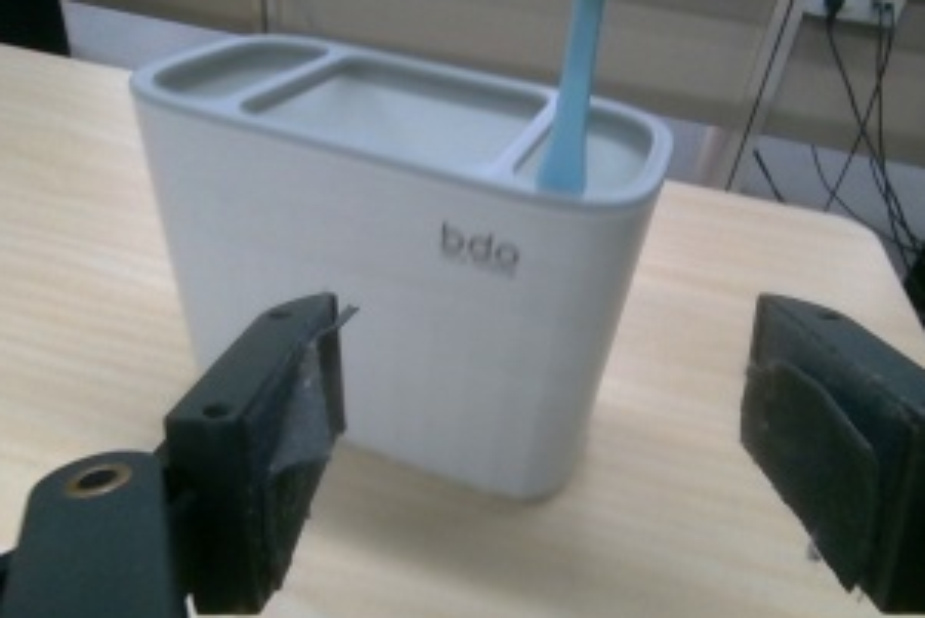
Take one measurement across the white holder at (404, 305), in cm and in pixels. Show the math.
Actual size ≈ 13.6 cm
Edge pixels: (154, 178), (616, 317)
Apparent size = √((616 − 154)² + (317 − 178)²) = 482 px
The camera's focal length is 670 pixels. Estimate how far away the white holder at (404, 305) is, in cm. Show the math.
Distance from the camera = focal length × actual size ÷ apparent size = 670 × 13.6 ÷ 482 = 18.9 cm
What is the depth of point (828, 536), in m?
0.080
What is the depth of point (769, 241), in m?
0.396
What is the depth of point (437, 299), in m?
0.183
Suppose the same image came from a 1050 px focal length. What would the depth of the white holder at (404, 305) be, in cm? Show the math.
Distance from the camera = focal length × actual size ÷ apparent size = 1050 × 13.6 ÷ 482 = 29.6 cm
